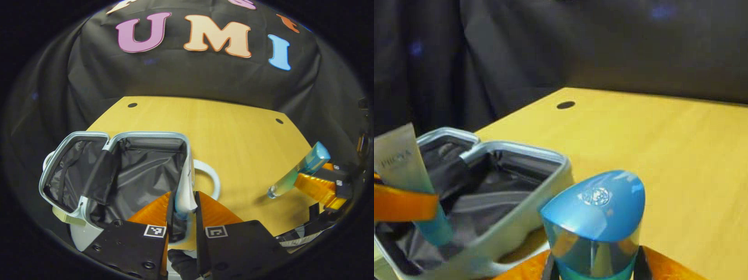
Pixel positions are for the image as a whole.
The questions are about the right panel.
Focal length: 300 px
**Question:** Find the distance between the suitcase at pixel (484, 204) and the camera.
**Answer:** 0.477 m

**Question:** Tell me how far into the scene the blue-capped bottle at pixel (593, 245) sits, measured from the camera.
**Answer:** 0.096 m

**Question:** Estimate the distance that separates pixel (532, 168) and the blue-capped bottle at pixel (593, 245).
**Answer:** 0.415 m

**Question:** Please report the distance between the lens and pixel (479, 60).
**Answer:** 1.097 m

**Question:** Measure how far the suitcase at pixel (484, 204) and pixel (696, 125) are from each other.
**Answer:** 0.461 m

